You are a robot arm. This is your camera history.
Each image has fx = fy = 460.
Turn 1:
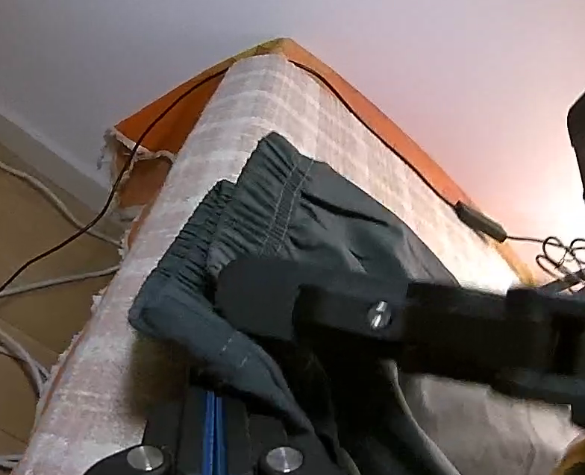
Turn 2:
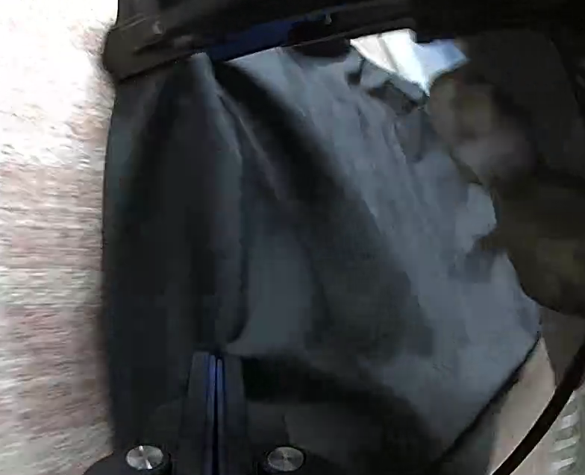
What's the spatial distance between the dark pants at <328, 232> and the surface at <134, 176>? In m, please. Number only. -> 0.072
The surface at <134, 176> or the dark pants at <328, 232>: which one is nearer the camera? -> surface at <134, 176>
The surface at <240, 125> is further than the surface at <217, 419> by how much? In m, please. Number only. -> 0.068
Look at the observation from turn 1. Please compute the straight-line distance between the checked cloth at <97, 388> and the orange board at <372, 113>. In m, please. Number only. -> 0.395
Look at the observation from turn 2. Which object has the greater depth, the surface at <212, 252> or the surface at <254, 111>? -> surface at <254, 111>
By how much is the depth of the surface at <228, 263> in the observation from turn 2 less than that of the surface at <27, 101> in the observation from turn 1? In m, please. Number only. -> 0.383
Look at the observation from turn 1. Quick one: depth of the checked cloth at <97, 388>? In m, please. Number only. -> 0.125
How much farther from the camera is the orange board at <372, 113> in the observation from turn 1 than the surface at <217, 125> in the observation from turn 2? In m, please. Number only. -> 0.307
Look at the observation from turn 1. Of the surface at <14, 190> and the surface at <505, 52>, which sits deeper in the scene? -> surface at <14, 190>
